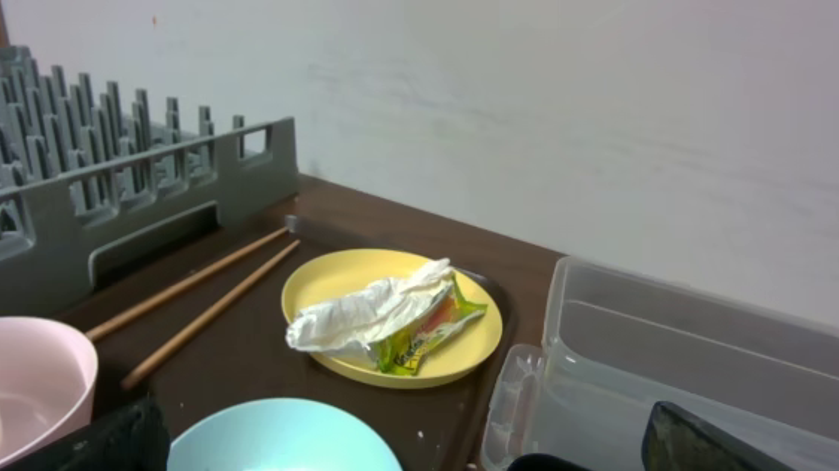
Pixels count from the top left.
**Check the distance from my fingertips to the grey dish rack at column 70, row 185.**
37.0 cm.

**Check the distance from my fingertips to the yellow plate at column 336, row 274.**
36.3 cm.

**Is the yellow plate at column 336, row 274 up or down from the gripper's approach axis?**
Down.

